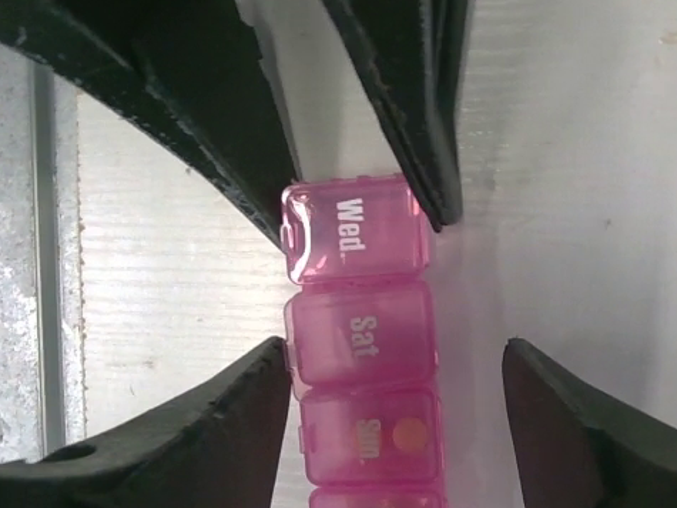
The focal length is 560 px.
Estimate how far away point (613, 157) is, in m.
0.161
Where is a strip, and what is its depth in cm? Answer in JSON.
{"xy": [362, 410], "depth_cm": 15.3}
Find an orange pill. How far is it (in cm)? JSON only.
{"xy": [409, 434], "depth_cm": 15.1}
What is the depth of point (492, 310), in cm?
16.9
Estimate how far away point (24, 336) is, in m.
0.197
